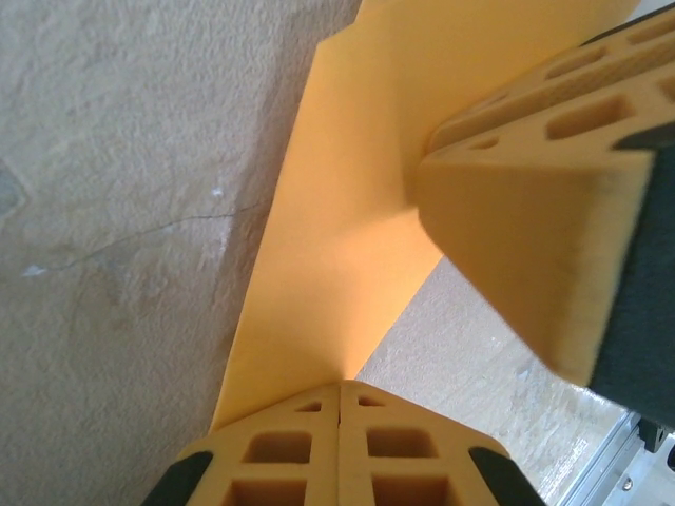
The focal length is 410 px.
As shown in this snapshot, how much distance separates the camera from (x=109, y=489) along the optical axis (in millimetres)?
69

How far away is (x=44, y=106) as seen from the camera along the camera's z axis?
0.163 feet

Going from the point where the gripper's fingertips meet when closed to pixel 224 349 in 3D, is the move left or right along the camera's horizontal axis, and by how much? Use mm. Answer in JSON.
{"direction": "left", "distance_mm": 21}

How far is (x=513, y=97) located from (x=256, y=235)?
53 mm

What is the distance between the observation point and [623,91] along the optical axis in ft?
0.179

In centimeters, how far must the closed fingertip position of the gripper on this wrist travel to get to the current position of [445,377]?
4.2

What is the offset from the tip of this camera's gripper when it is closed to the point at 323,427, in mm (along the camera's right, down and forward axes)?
(-3, -4, -23)

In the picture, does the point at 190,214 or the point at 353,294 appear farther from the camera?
the point at 353,294

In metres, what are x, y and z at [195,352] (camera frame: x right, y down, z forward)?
(-0.024, 0.018, 0.071)

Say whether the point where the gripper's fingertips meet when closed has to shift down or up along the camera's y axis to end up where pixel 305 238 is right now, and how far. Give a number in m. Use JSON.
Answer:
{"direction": "up", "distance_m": 0.036}

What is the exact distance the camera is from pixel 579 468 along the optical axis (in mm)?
231

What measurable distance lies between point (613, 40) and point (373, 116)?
0.152 feet

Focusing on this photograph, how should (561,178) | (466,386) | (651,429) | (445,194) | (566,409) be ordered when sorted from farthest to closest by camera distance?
(651,429)
(566,409)
(466,386)
(445,194)
(561,178)

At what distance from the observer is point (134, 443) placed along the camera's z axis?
0.069 metres

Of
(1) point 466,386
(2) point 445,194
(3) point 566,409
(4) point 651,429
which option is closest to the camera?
(2) point 445,194

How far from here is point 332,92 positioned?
0.070m

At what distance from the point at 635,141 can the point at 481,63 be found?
4.8 cm

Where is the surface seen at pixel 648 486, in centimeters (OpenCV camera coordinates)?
(25.9, 19.4, 33.6)

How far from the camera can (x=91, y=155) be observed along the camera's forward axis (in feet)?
0.177

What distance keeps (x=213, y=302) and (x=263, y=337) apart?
0.039ft

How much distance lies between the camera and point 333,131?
0.072m

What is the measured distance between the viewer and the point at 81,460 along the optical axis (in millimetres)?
65

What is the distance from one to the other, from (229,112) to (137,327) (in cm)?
3.6

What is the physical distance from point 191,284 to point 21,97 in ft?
0.109

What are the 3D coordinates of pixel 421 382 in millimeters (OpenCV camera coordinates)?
(24, 36, 113)

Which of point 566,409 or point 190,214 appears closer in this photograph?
point 190,214

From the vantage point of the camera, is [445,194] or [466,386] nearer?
[445,194]
